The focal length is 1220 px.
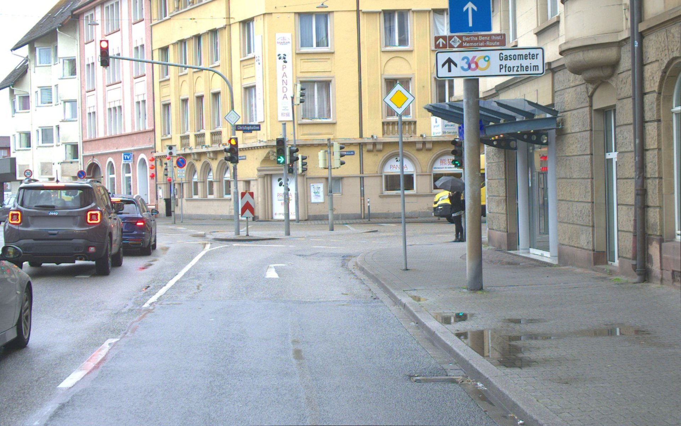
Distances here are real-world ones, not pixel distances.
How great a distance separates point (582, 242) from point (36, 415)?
46.2 ft

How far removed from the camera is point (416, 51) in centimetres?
5709

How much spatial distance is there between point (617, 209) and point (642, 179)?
2210 mm

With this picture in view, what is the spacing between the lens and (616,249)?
769 inches

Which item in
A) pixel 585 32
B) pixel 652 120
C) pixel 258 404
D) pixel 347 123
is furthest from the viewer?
pixel 347 123

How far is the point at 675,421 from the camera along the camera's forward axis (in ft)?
25.6

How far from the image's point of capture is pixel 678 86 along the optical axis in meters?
15.9

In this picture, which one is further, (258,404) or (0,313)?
(0,313)

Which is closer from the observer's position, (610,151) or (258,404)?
(258,404)

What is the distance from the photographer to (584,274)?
19.7 metres

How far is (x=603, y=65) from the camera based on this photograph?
18.1 meters

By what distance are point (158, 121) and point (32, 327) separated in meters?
63.0

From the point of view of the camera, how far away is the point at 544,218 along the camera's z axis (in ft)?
83.7

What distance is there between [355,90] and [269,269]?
35.0m

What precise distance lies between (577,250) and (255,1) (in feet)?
132

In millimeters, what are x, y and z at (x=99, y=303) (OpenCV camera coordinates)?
(-3153, 1242, 16067)

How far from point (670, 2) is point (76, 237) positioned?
34.3ft

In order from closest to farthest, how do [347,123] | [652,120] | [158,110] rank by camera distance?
[652,120] → [347,123] → [158,110]

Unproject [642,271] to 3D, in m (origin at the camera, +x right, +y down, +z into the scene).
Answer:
(4.40, 0.90, 17.54)

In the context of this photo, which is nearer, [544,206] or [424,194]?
[544,206]

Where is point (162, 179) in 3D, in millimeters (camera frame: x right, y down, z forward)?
(-10471, -1742, 72606)

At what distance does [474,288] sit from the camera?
56.6 feet

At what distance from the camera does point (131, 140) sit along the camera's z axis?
77.6m
